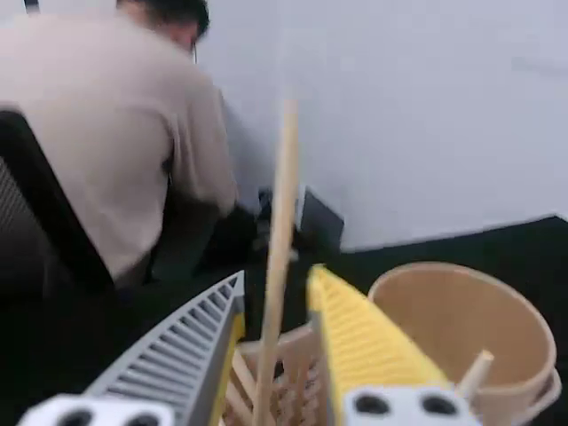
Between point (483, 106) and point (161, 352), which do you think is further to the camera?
point (483, 106)

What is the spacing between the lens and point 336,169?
3.534ft

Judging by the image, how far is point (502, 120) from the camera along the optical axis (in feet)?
2.097

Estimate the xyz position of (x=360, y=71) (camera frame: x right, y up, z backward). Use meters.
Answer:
(0.184, 0.337, -0.933)

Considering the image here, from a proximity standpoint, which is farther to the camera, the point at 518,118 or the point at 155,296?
the point at 518,118

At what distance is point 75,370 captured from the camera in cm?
34.5

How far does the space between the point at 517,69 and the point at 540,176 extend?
16.5 cm

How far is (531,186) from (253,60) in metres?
0.985

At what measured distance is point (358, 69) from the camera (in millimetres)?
943

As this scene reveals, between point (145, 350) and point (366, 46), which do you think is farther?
point (366, 46)

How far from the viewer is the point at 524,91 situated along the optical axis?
0.603 m

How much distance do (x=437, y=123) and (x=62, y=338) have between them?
0.687 metres

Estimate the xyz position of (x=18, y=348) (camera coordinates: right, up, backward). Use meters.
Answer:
(-0.237, -0.118, -0.360)

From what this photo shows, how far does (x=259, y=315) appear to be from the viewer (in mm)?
414

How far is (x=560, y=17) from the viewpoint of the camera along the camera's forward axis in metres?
0.550

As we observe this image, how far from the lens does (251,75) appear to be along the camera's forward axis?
4.485 ft

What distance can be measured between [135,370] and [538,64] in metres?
0.688
